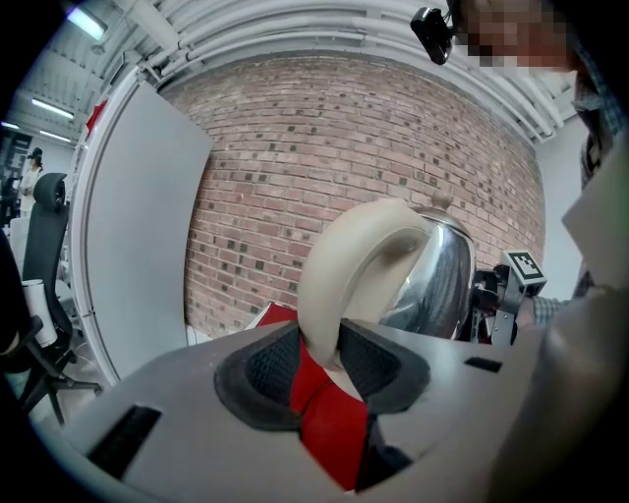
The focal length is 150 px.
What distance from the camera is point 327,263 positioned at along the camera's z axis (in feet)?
0.30

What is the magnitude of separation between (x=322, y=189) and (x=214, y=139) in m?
0.76

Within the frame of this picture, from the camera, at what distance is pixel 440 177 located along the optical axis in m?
0.56

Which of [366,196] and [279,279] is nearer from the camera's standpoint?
[366,196]

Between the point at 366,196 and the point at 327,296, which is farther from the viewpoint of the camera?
the point at 366,196

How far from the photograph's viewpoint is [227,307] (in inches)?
27.21

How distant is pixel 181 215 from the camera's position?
55.9cm

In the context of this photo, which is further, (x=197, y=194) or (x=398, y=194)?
(x=197, y=194)

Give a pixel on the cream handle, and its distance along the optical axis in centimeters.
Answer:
[345,264], 9.1 centimeters

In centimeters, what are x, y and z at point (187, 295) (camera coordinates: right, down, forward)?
(-78.7, 27.8, 71.9)

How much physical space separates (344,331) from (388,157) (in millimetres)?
760

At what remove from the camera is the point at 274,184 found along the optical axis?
0.64m

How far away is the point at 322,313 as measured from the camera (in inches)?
3.67

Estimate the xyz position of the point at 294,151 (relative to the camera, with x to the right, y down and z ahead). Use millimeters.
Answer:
(-104, -466, 628)

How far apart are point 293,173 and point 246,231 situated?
34.9 centimetres

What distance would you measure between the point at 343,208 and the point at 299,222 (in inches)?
7.87

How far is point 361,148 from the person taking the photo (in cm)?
59.8

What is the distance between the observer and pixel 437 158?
1.832 feet
